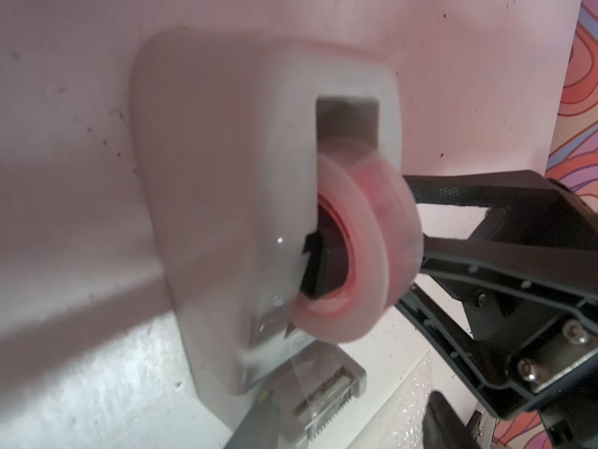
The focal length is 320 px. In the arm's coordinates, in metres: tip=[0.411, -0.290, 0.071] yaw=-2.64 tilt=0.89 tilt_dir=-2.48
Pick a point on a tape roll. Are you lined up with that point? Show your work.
Tape roll: pixel (363, 190)
Spot straight below the gripper: (298, 373)
Error right in the image ≈ 0.001 m
Error up in the image ≈ 0.062 m
Image right, in the arm's axes = (cos(yaw), sin(yaw)) = (cos(-2.64), sin(-2.64)) = (-0.877, -0.481)
Image up, in the arm's axes = (-sin(yaw), cos(yaw)) = (0.481, -0.877)
Move = error right × image right + error up × image up = 0.001 × (-0.877, -0.481) + 0.062 × (0.481, -0.877) = (0.029, -0.055) m
New position = tip + move = (0.411, -0.290) + (0.029, -0.055) = (0.440, -0.345) m
Length of the move = √(0.029² + (-0.055)²) = 0.062 m
Lined up (within 0.02 m)? 0.062 ≥ 0.02, so no
